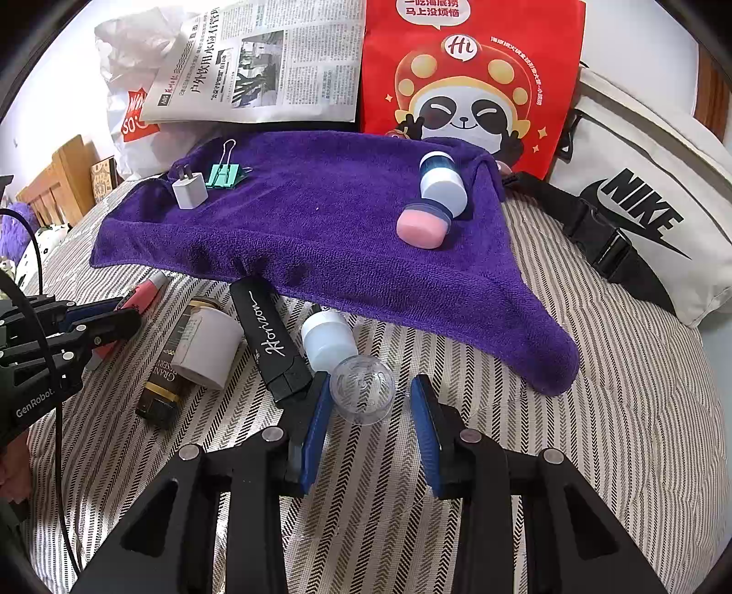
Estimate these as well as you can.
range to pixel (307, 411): 8.7 cm.
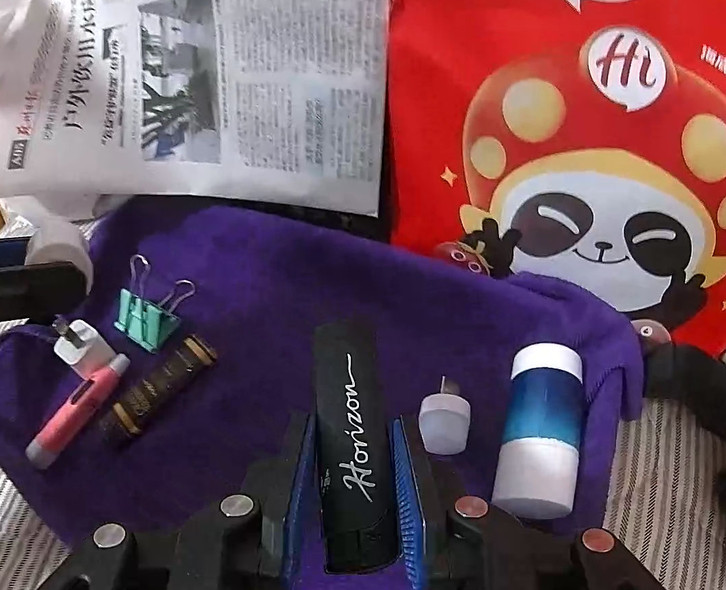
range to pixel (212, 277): 25.7 cm.
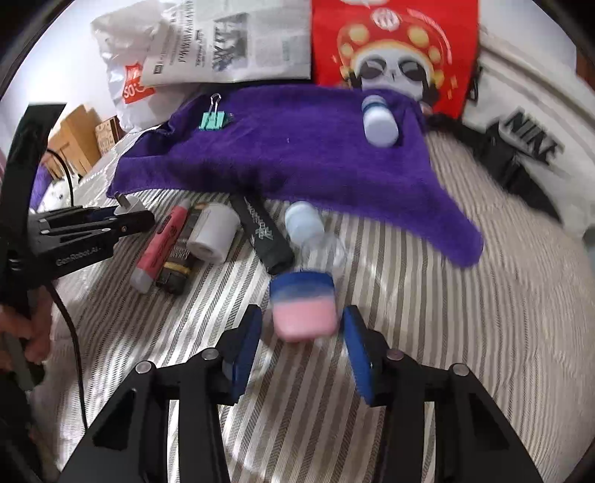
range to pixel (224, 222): 14.0 cm.
